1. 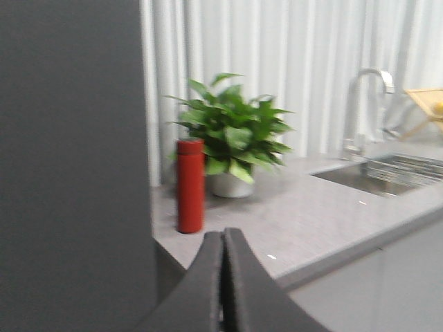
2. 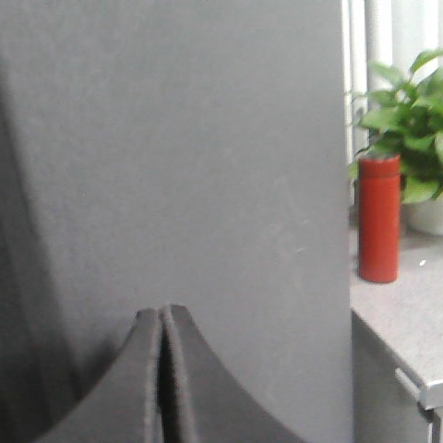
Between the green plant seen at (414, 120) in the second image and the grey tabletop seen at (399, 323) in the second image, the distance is 0.399m.
